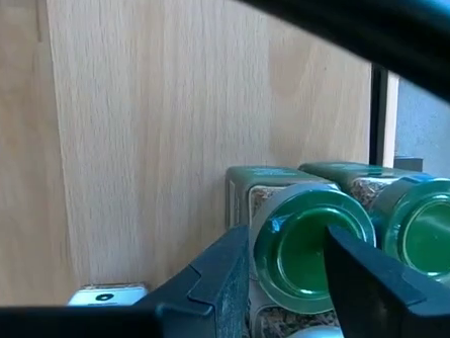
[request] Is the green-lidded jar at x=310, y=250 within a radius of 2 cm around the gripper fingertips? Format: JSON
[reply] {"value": true}
